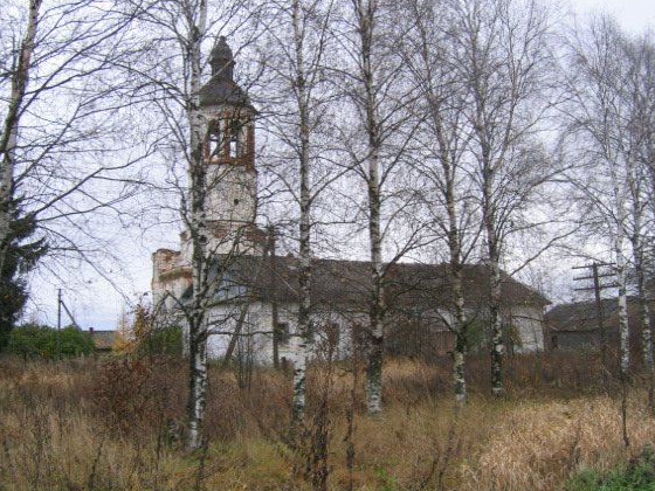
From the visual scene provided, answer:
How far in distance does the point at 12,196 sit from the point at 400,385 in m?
11.0

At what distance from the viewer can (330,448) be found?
9679 millimetres

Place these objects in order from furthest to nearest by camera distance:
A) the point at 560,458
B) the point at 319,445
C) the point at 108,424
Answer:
the point at 108,424 > the point at 560,458 > the point at 319,445

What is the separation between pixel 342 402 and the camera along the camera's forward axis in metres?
12.9

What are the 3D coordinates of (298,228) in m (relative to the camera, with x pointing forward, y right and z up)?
(12.01, -0.51, 0.30)

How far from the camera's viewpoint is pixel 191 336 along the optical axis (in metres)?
9.63

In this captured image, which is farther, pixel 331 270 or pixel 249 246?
pixel 331 270

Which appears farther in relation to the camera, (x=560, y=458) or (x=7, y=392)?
(x=7, y=392)

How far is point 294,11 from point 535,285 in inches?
429

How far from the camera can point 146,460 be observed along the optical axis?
298 inches

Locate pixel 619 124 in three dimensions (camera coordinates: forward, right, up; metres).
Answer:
(20.48, 8.77, 3.64)

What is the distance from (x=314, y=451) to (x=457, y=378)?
34.9ft

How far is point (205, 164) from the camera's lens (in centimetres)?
1007

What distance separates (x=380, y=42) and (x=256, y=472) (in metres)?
9.09

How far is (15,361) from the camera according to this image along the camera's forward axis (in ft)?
67.5

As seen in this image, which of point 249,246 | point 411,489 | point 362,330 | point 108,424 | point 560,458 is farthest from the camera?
point 362,330

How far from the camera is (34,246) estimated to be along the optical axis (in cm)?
809

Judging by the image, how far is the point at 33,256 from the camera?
811 centimetres

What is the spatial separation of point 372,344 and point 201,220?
16.6ft

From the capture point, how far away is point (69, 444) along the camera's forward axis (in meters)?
8.34

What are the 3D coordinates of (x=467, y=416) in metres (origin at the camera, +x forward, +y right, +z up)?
(12.04, 2.46, -3.02)

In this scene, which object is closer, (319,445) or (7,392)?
(319,445)

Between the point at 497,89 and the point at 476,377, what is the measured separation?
26.5ft
